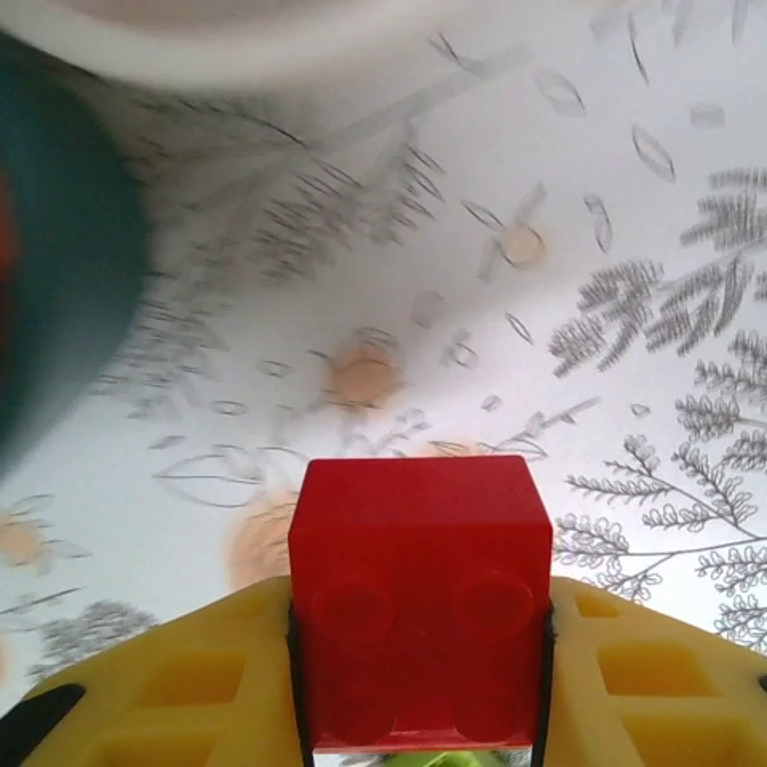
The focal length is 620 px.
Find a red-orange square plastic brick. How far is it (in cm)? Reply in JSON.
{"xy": [422, 555], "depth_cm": 7.7}
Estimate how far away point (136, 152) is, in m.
0.142
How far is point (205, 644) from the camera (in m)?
0.072
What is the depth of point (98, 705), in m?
0.063
